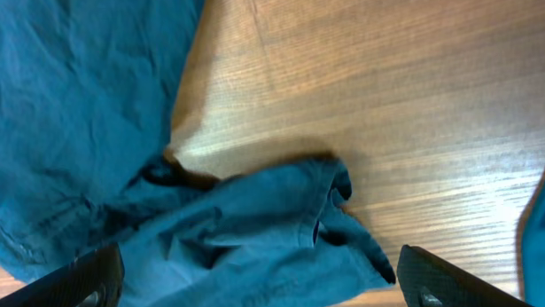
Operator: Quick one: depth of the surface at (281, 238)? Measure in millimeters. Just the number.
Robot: 255
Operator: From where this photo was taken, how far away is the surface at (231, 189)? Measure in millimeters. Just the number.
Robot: 277
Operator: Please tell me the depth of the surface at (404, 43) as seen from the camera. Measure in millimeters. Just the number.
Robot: 220
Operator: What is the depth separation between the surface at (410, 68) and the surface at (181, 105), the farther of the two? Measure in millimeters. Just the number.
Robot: 48
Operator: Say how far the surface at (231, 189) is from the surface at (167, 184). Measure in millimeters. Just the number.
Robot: 74
